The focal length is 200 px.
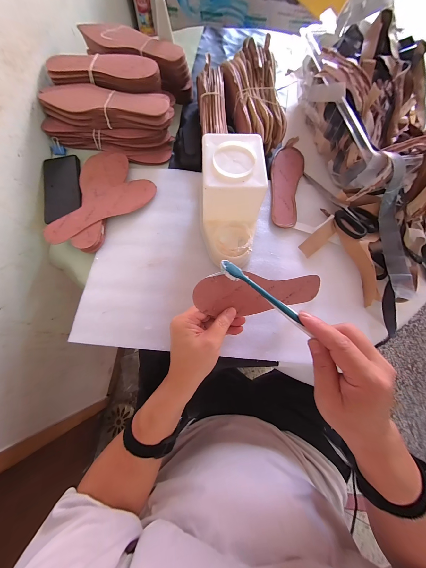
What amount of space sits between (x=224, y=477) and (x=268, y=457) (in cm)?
7.8

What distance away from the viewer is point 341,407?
20.4 centimetres

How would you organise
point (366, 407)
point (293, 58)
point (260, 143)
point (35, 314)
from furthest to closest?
point (293, 58), point (35, 314), point (260, 143), point (366, 407)

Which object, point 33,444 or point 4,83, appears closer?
point 4,83

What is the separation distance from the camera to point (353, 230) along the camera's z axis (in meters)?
0.383

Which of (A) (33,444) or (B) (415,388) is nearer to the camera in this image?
(A) (33,444)

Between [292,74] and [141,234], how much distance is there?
0.613 metres

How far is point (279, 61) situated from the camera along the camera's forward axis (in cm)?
57.8

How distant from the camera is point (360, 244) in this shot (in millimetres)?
367

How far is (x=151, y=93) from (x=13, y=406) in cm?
77.3

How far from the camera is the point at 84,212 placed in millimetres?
402

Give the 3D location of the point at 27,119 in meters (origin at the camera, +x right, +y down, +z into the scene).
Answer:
(-0.379, -0.337, 0.413)

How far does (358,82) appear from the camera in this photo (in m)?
0.369

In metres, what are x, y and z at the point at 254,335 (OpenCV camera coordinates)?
(0.071, 0.089, 0.347)

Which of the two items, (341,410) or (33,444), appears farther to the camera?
(33,444)

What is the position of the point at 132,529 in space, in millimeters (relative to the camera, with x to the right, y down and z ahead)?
(-101, 308, 254)

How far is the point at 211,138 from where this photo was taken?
322 mm

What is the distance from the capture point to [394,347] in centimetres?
103.0

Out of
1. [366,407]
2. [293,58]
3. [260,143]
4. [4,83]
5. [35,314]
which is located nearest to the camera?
[366,407]

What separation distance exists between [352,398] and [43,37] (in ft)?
2.754

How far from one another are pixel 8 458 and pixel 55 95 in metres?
0.784

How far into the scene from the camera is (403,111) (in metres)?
0.393

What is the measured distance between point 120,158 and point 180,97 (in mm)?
223
